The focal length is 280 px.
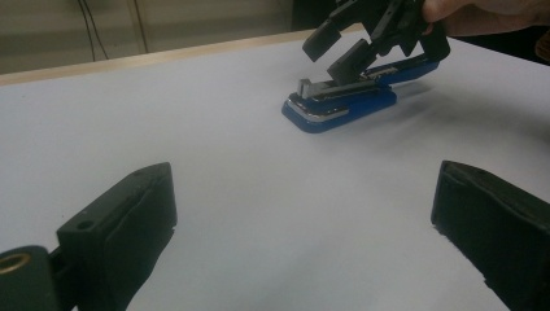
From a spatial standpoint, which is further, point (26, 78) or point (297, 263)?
point (26, 78)

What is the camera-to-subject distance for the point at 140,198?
7.2 centimetres

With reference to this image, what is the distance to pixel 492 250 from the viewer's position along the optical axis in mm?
72

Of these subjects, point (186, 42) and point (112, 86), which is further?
point (186, 42)

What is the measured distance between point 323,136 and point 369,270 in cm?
13.3

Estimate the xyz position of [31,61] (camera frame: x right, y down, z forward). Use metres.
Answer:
(-0.959, -0.371, 1.104)

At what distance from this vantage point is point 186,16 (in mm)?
1388

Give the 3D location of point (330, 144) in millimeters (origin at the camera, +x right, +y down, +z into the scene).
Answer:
(52, -10, 258)

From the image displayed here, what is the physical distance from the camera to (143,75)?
34.5 centimetres

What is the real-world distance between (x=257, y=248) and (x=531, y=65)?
0.557m

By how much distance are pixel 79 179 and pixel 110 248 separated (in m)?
0.183

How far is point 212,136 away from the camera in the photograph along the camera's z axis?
25.7 centimetres

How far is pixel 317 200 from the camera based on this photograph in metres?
0.205

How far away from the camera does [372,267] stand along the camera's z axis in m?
0.167

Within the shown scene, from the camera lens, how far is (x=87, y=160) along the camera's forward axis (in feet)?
0.732

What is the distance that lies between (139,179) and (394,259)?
6.17 inches

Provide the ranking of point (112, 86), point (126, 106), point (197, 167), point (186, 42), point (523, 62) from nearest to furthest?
point (197, 167), point (126, 106), point (112, 86), point (523, 62), point (186, 42)

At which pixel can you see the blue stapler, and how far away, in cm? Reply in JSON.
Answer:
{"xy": [340, 103], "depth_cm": 28.7}
